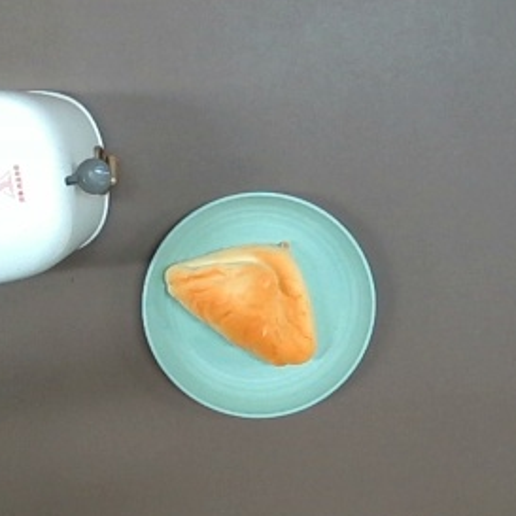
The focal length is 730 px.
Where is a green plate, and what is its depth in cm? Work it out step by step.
Location: (205, 365)
Edges: (142, 305), (375, 305)
Span in pixels = 375 − 142 = 233 px
Real span ≈ 20.0 cm
Distance = focal length × real span ÷ span in pixels = 730 × 20.0 ÷ 233 = 62.7 cm
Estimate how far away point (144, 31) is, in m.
0.604
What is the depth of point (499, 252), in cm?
63.4
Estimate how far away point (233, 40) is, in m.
0.605
